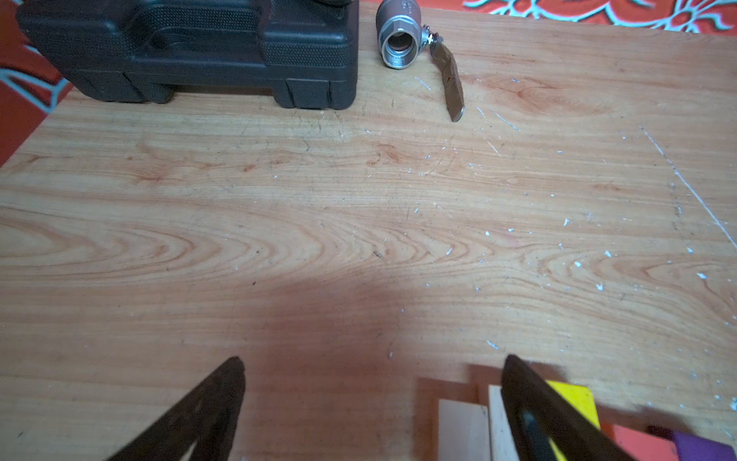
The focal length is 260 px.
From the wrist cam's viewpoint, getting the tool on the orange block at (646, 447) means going down.
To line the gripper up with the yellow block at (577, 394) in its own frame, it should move 10cm right and 4cm down.
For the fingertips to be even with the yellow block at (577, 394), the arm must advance 2cm.
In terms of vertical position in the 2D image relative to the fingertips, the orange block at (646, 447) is further down.
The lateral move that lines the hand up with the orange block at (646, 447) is 13cm right.
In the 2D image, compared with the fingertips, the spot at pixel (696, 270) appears higher.
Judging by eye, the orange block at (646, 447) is 12cm from the camera.
